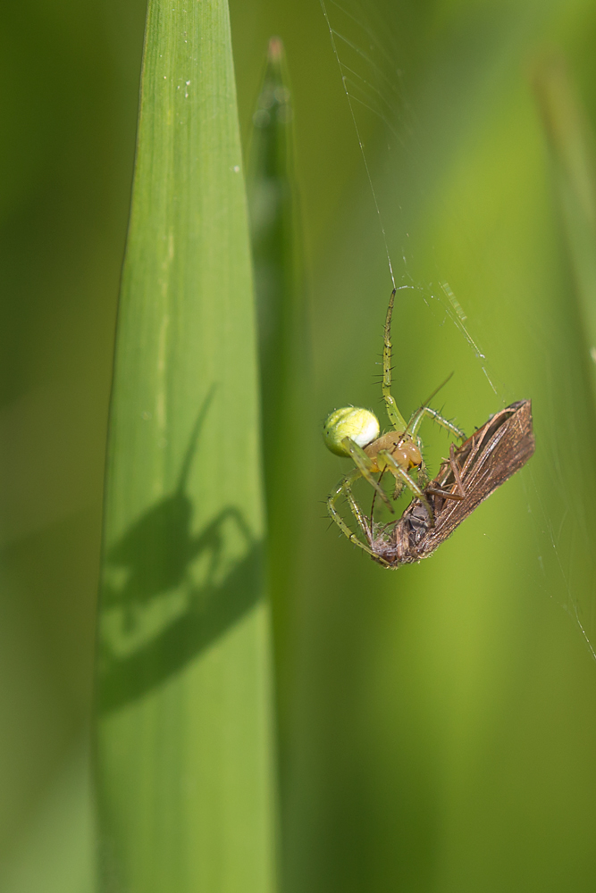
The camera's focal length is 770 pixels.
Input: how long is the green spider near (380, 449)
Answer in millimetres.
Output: 13 mm
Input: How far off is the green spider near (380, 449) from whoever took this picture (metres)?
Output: 0.039 m
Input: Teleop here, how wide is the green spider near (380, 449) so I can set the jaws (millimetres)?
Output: 7 mm
